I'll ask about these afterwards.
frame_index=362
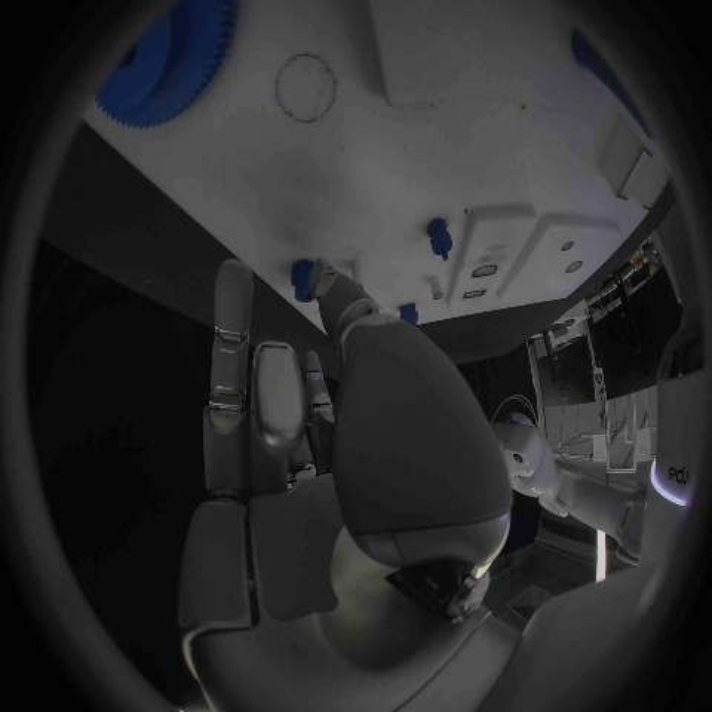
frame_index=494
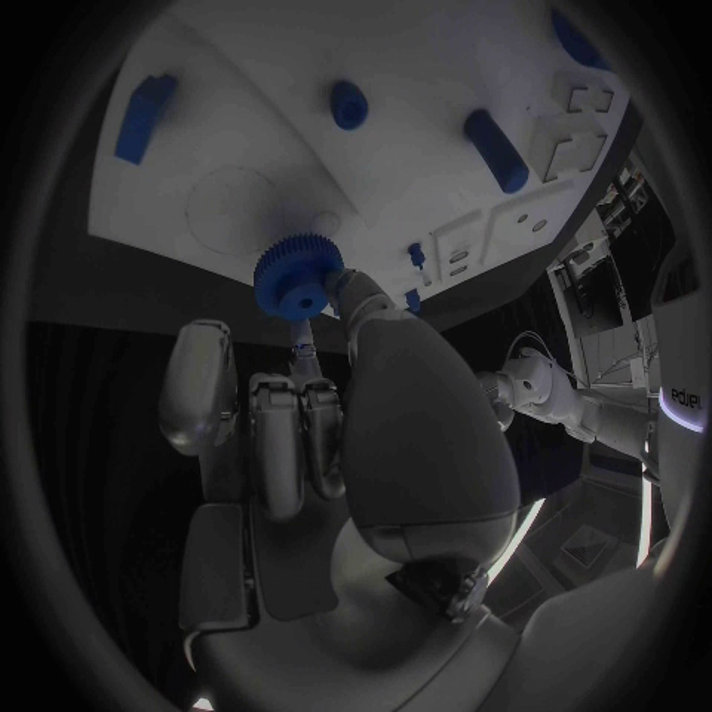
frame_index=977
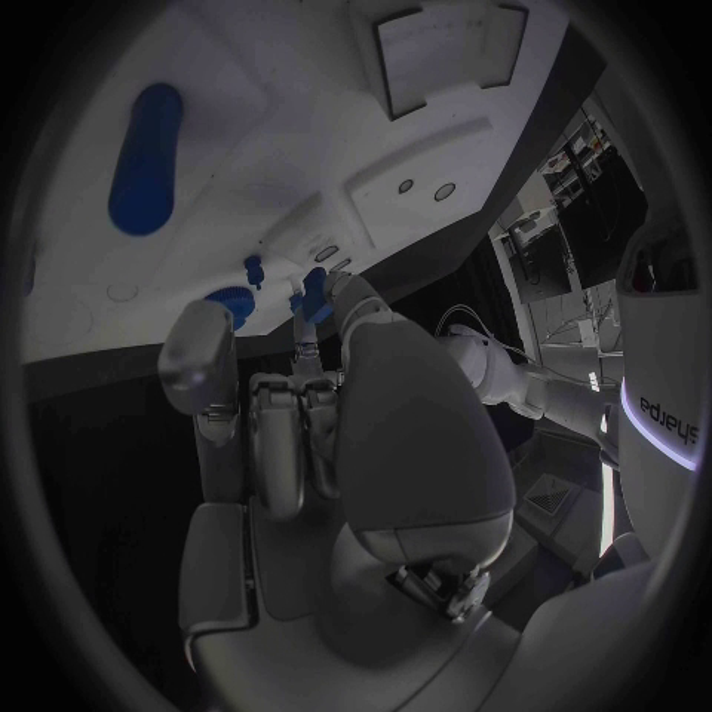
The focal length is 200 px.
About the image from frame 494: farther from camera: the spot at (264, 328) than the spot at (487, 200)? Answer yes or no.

yes

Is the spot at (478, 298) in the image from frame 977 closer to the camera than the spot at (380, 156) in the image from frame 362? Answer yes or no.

no

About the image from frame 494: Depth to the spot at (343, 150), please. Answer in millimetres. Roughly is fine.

76

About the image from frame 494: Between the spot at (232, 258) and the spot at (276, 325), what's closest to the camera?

spot at (232, 258)

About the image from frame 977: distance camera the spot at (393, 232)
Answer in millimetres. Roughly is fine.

193

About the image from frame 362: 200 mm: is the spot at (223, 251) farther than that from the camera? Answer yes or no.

no

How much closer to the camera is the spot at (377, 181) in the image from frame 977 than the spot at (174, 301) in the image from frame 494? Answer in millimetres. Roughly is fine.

32

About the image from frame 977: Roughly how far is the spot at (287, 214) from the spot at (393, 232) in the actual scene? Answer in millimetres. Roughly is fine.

118

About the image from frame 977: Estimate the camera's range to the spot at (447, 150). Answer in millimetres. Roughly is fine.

102

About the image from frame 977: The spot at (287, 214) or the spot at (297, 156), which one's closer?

spot at (297, 156)

